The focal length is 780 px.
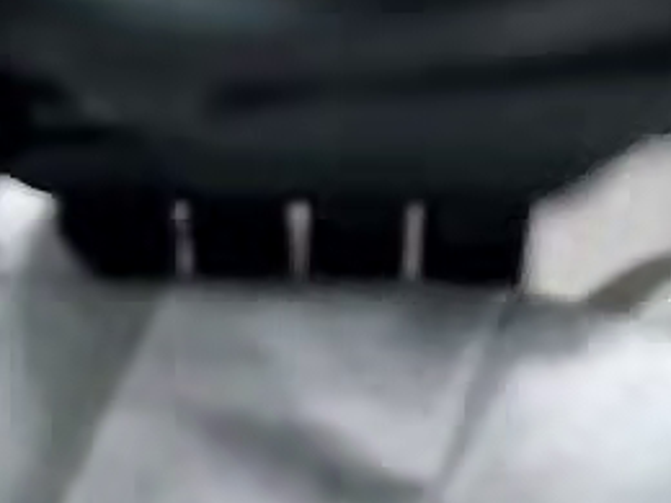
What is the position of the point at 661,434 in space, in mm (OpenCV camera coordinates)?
(41, 23, 95)

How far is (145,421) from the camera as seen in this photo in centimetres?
9.9

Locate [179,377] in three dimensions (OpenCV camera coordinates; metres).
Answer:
(-0.020, 0.016, 0.098)

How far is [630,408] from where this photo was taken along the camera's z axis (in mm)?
94

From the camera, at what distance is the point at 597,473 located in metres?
0.097

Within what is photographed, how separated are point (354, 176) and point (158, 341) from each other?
0.126 ft

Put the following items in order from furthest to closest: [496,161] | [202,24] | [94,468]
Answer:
[94,468] > [496,161] > [202,24]

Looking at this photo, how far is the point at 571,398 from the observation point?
96 millimetres

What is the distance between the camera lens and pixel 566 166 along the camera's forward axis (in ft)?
0.245

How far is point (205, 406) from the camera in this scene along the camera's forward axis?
0.324ft

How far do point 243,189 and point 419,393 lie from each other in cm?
3.7

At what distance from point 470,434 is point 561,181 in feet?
0.119

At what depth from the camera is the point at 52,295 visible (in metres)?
0.101

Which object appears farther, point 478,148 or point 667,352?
point 667,352

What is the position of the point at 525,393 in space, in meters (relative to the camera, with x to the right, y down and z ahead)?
(0.024, 0.018, 0.097)

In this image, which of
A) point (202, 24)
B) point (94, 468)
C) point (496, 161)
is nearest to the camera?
point (202, 24)

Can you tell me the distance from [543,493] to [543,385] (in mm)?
16

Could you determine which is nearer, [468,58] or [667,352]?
[468,58]

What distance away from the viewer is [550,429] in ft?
0.318

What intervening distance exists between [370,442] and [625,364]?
0.109 ft

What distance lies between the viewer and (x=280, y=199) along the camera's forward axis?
3.29 inches
